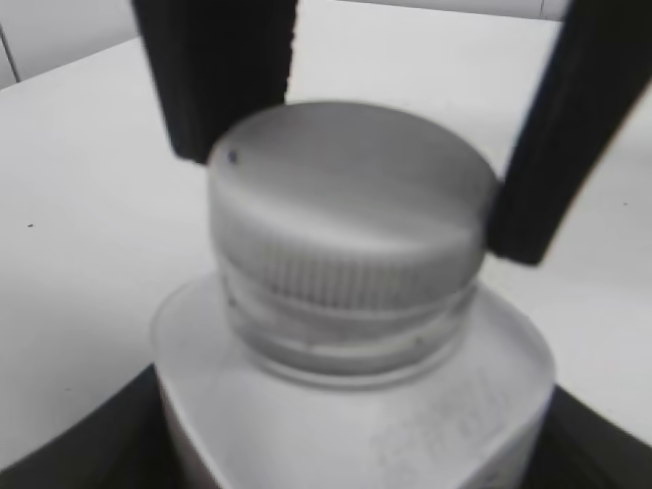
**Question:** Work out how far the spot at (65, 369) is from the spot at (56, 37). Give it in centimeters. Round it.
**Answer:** 38 cm.

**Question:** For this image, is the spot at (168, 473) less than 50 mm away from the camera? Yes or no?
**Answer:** No.

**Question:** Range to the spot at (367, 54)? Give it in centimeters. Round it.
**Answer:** 45 cm.

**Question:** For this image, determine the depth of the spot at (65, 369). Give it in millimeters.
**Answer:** 178 mm.

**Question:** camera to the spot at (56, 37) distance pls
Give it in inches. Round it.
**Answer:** 18 in.

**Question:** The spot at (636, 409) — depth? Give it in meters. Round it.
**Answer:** 0.17 m.

